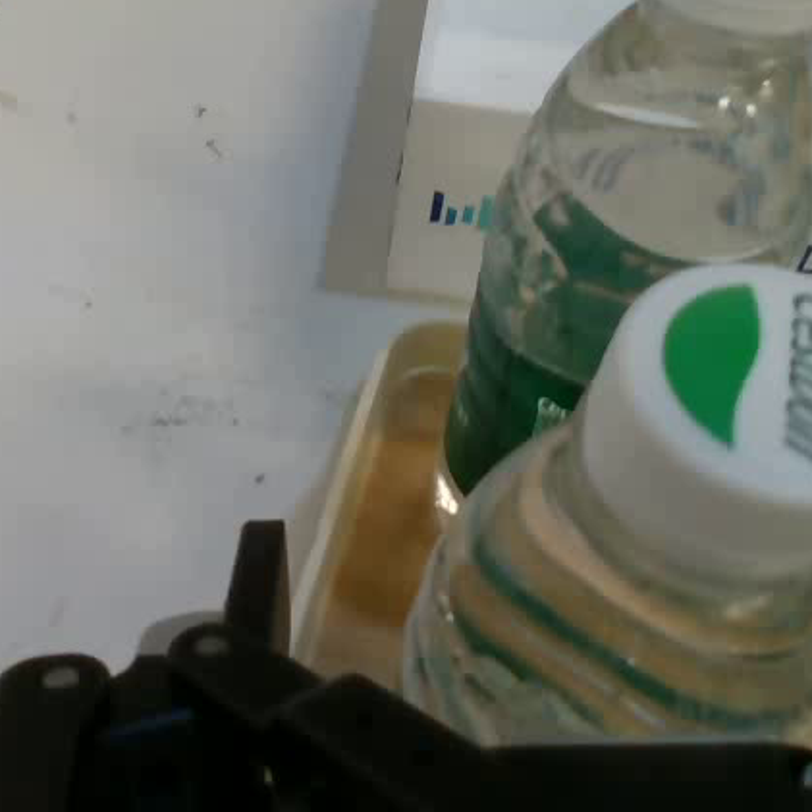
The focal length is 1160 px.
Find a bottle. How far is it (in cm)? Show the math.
Pixel: (666, 157)
Opposite edges: (508, 173), (804, 235)
Span in the image = sqrt((804 - 508)**2 + (235 - 173)**2) = 302 px
Actual span ~ 5.5 cm
Distance = focal length * actual span / span in the image = 1160 * 5.5 / 302 = 21.1 cm
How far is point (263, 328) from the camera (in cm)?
37.2
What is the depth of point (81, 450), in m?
0.341
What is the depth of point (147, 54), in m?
0.454
